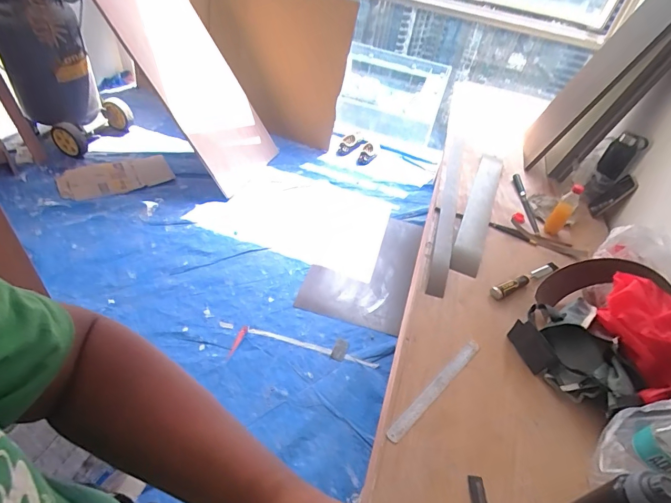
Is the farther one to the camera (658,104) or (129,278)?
(129,278)

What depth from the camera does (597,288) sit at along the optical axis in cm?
112.2

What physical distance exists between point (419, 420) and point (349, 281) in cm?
105.5

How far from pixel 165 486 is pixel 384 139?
107.33 inches

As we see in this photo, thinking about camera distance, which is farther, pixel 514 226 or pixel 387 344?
pixel 387 344

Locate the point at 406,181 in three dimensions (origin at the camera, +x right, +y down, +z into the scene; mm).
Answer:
(470, -467, 2678)

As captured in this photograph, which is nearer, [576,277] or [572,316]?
[572,316]

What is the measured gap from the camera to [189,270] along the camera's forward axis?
71.58 inches

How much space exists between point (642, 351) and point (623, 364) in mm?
46

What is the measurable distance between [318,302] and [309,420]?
1.700ft

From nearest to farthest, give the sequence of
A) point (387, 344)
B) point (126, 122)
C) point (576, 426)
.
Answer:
point (576, 426) → point (387, 344) → point (126, 122)

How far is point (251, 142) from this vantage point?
2379mm

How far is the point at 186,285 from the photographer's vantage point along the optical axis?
1757mm

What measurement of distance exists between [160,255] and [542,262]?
62.10 inches

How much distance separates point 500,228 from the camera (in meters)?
1.314

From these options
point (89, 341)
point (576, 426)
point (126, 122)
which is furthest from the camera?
point (126, 122)

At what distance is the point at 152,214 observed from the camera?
209.1 centimetres

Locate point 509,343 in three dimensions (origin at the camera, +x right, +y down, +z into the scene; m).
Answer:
(0.423, 0.223, 0.981)

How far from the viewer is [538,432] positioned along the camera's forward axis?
2.700 ft

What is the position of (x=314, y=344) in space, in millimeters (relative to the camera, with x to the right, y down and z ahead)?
(-86, 373, 1618)

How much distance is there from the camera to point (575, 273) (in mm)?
1077

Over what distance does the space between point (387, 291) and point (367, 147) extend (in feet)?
3.674

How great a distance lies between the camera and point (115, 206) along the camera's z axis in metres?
2.064
